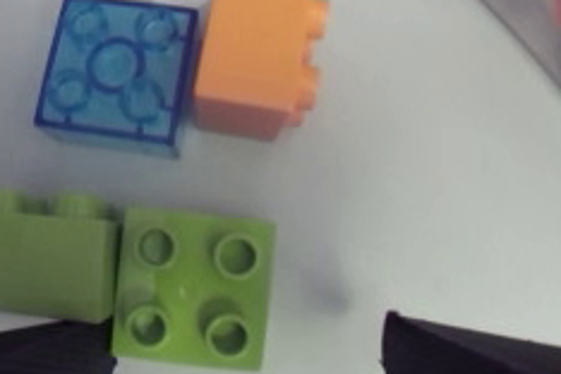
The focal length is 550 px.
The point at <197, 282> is 20 millimetres above the table.
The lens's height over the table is 129 millimetres.
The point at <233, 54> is 31 millimetres above the table.
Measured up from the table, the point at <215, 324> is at 23 millimetres.
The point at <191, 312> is 19 millimetres above the table.
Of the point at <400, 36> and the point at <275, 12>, the point at <400, 36> is lower.
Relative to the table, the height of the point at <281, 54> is 31 millimetres.
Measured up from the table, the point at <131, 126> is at 18 millimetres.
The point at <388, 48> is 0 millimetres above the table.
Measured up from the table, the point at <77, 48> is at 18 millimetres.
